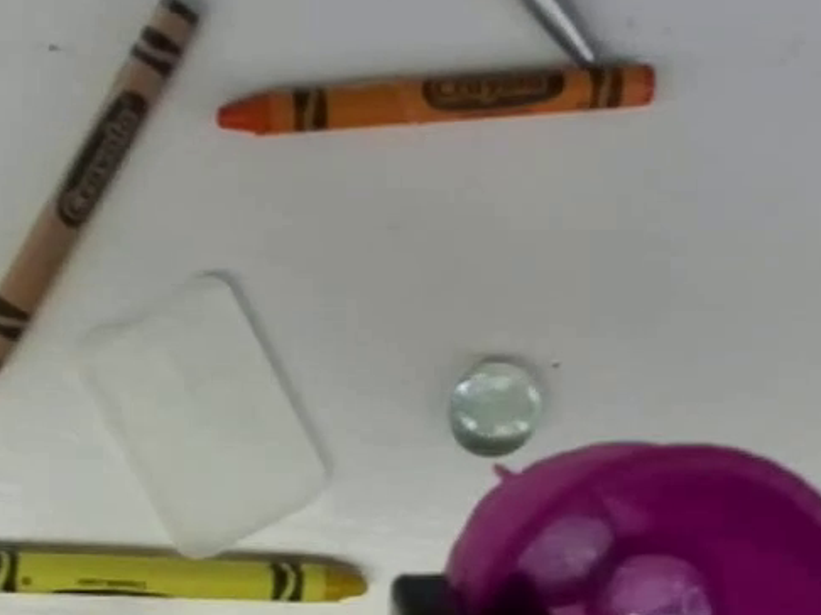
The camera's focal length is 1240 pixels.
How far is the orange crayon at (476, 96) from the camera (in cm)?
25.5
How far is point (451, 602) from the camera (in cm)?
15.7
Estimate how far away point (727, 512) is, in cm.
18.3
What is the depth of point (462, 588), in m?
0.165
